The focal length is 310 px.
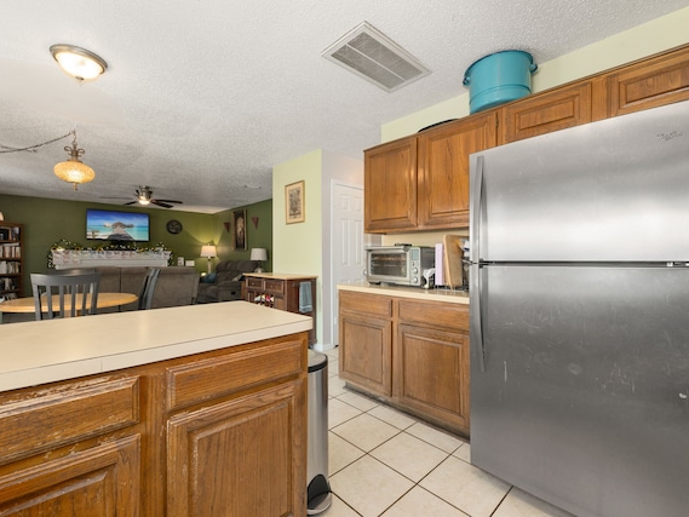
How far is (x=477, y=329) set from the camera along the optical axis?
1.49 m

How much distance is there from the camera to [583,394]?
47.7 inches

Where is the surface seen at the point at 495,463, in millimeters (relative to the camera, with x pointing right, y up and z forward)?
(720, -969, 1460)

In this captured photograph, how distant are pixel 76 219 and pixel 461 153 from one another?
8813mm

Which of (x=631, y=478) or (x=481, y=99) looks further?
(x=481, y=99)

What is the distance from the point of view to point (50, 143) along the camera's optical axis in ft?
12.3

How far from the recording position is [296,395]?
1.10m

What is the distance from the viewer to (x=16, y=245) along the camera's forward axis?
6692 mm

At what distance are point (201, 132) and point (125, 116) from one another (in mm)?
660

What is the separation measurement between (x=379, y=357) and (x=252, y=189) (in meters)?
4.85

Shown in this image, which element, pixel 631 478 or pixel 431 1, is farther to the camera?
pixel 431 1

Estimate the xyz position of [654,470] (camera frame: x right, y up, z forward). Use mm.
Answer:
(1101, -751, 1073)

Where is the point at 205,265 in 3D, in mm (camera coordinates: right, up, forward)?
(-3932, -206, 9051)

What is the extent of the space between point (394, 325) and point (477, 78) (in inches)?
70.1

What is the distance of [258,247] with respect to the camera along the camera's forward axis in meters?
7.57

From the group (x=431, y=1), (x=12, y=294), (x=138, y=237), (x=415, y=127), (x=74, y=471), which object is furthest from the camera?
(x=138, y=237)

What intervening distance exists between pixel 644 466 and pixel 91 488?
1716 mm

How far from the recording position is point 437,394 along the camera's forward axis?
1.96 m

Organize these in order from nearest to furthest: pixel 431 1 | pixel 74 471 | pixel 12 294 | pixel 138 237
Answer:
pixel 74 471
pixel 431 1
pixel 12 294
pixel 138 237

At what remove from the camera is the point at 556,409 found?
127 cm

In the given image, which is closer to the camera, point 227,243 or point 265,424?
point 265,424

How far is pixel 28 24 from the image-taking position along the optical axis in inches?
71.2

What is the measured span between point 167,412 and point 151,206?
888cm
